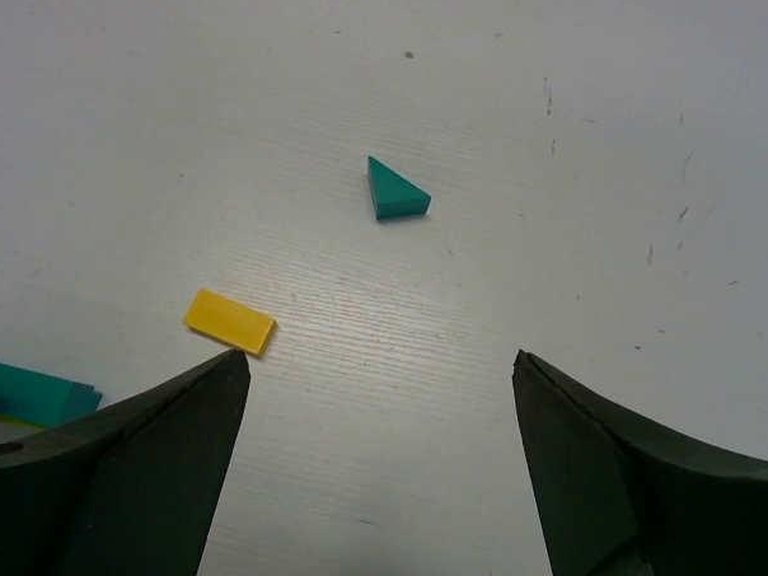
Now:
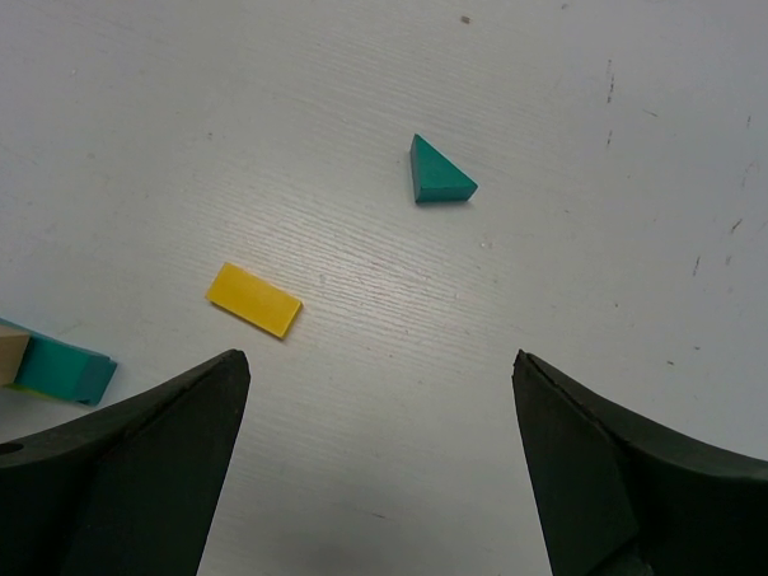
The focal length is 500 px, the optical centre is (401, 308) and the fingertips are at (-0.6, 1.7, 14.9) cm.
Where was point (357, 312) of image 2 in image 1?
[329, 325]
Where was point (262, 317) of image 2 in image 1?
[238, 337]
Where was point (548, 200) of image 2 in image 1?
[501, 206]
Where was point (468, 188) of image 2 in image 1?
[422, 200]
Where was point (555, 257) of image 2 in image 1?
[513, 258]
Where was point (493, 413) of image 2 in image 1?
[469, 412]
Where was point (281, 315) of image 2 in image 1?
[256, 333]
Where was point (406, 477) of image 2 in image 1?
[389, 482]
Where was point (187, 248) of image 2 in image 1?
[164, 280]
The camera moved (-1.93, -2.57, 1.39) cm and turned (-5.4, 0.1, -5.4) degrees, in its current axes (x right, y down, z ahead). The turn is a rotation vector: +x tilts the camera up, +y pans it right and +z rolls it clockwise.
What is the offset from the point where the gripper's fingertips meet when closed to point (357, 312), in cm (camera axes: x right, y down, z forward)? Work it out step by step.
Same point in image 1: (329, 325)
Lens distortion: small
With the camera's turn undone = (329, 325) rotated by (5.4, -0.1, 5.4) degrees = (329, 271)
Parallax in y = 271 - 312 = -41 px
Pixels from centre = 271 - 308 = -37 px
Depth = (focal length × move down - pixels from centre × move ahead) / parallax = (500 × (-2.57) - (-37) × 1.39) / (-41) = (-1285 - (-51.43)) / (-41) = -1233.57 / (-41) = 30.1 cm
Right of the camera = (x - centre x) × depth / focal length = (357 - 401) × 30.1 / 500 = -2.6 cm
Down from the camera = (y - centre y) × depth / focal length = (312 - 308) × 30.1 / 500 = 0.2 cm
From the fingertips = (right, down, depth) - fingertips = (-2.6, 0.2, 30.1) - (-0.6, 1.7, 14.9) = (-2.0, -1.5, 15.2) cm
Would closing now pinch that exact spot? no
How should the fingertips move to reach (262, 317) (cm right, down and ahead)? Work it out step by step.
Same point in image 1: (238, 337)
Lens distortion: small
With the camera's turn undone = (238, 337) rotated by (5.4, -0.1, 5.4) degrees = (237, 274)
Parallax in y = 274 - 317 = -43 px
Pixels from centre = 274 - 308 = -34 px
Depth = (focal length × move down - pixels from centre × move ahead) / parallax = (500 × (-2.57) - (-34) × 1.39) / (-43) = (-1285 - (-47.26)) / (-43) = -1237.74 / (-43) = 28.8 cm
Right of the camera = (x - centre x) × depth / focal length = (262 - 401) × 28.8 / 500 = -8.0 cm
Down from the camera = (y - centre y) × depth / focal length = (317 - 308) × 28.8 / 500 = 0.5 cm
From the fingertips = (right, down, depth) - fingertips = (-8.0, 0.5, 28.8) - (-0.6, 1.7, 14.9) = (-7.4, -1.2, 13.9) cm
Would closing now pinch that exact spot? no
